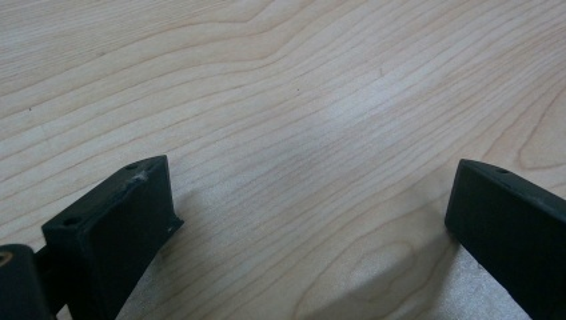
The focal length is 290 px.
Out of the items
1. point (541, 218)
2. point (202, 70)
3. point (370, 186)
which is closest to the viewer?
point (541, 218)

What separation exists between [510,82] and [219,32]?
5.22 inches

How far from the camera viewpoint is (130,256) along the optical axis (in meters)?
0.067

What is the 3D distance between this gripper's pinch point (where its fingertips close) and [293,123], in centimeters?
2.3

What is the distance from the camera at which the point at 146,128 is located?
116 mm

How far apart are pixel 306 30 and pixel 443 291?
0.121 meters

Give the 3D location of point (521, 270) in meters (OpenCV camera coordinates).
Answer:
(0.054, 0.025, 0.065)

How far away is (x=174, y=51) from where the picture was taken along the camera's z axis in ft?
0.433

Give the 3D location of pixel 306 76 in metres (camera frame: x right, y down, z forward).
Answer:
(0.010, -0.037, 0.126)

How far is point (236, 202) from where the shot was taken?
0.104 meters

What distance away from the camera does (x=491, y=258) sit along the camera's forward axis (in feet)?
0.238

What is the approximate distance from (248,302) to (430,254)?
62 millimetres

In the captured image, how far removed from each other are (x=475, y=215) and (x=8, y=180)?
15.7cm

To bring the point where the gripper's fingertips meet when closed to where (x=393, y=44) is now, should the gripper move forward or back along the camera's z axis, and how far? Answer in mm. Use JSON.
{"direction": "forward", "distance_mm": 21}

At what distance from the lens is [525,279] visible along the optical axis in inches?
2.51

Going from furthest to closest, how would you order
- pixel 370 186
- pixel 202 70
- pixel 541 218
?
pixel 202 70 > pixel 370 186 > pixel 541 218

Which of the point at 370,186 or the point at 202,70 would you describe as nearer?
the point at 370,186

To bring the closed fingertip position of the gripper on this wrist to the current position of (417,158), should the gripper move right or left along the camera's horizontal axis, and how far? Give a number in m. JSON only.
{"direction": "right", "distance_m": 0.042}

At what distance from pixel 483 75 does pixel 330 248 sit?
0.340ft

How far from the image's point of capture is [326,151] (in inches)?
4.40

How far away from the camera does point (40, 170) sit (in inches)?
4.28

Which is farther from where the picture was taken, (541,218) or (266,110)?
(266,110)

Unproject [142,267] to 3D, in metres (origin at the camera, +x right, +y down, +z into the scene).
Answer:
(-0.035, 0.027, 0.072)

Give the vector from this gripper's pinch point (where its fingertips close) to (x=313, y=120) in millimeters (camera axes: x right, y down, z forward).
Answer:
(2, -23, 4)

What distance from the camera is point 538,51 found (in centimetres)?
13.3

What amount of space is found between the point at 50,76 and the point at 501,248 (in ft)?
0.576

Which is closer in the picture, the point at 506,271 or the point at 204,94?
the point at 506,271
